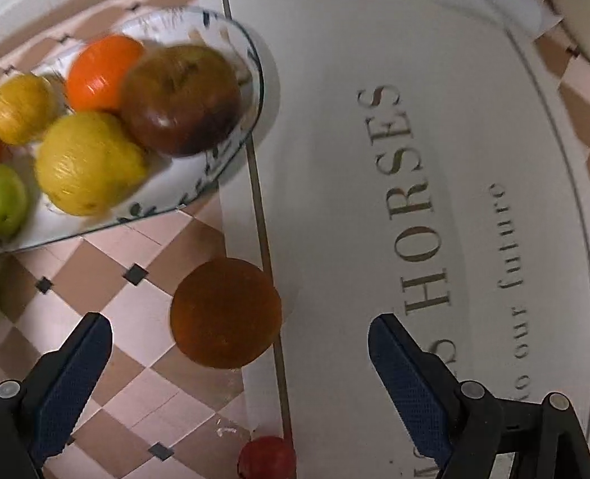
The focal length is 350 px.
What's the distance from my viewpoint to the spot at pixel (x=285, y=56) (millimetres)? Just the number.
217

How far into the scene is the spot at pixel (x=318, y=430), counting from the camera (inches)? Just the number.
7

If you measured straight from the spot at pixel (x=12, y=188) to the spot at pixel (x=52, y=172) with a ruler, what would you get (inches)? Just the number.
3

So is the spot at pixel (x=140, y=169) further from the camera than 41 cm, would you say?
no

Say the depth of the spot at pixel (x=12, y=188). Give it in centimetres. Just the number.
18

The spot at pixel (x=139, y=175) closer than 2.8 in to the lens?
no

